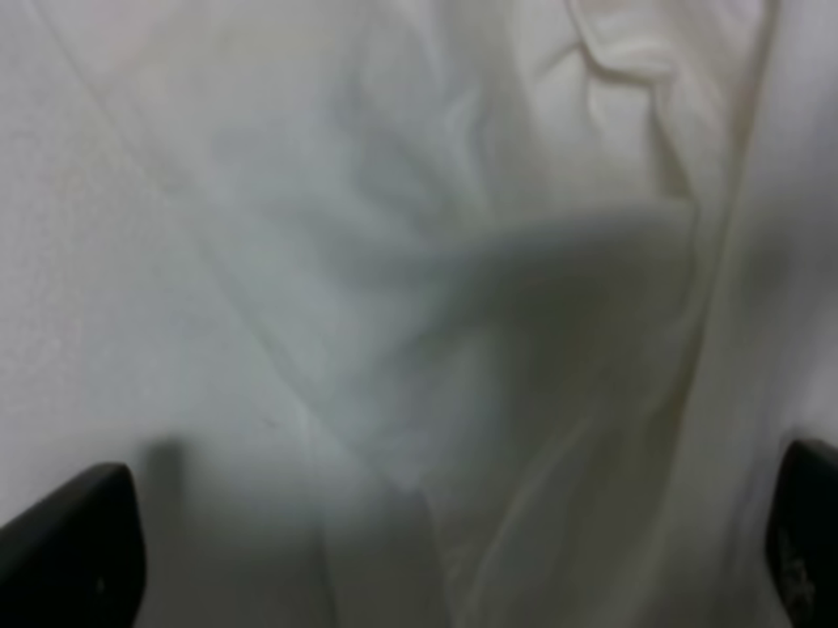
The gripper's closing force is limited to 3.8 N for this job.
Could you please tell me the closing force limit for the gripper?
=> 3.8 N
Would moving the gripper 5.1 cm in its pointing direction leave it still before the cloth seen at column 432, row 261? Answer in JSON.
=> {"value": false}
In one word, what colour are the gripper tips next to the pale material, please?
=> Black
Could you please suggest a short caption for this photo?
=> Wrinkled pale fabric seen up close
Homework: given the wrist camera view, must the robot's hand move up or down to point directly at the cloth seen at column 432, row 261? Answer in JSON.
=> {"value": "up"}
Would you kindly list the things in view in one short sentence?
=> I can see creased whitish fabric, a pale flat surface at the left, and two dark gripper tips at the lower corners.
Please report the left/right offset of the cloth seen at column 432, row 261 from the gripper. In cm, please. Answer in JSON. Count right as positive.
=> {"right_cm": -0.2}
